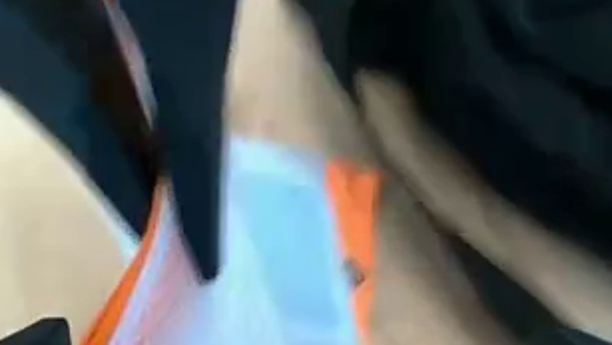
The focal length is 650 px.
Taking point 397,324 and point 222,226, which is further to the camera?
point 397,324

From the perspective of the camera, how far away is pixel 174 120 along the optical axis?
134mm

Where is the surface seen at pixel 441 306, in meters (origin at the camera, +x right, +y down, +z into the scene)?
(0.061, 0.062, 0.299)

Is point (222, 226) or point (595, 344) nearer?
point (595, 344)

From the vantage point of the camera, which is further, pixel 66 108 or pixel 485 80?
pixel 485 80

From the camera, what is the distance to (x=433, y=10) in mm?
327

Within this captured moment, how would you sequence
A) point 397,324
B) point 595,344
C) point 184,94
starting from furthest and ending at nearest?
point 397,324 > point 184,94 > point 595,344

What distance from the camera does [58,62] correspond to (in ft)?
0.417

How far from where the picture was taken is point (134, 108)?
0.141 metres

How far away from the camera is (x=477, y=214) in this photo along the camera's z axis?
1.070 ft

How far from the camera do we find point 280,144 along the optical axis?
1.057ft

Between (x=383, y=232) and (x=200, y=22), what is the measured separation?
7.93 inches

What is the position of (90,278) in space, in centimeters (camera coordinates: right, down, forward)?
(-9.2, 4.5, 26.5)

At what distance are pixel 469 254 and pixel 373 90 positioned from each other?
0.097 metres

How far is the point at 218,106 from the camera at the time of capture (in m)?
0.135

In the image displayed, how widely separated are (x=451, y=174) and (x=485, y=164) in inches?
0.71

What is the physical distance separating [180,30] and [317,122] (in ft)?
0.688

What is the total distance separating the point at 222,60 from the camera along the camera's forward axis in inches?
5.18

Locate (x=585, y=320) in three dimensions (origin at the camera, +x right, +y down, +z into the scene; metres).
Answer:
(0.130, 0.070, 0.310)

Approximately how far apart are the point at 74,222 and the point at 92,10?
165 millimetres

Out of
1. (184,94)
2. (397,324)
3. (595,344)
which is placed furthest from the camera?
(397,324)

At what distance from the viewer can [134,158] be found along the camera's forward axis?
0.142 metres

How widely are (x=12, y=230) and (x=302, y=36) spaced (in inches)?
7.19
